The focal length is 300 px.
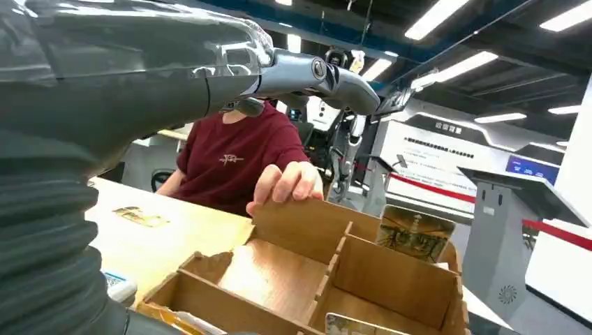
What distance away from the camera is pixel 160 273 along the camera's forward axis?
0.353m
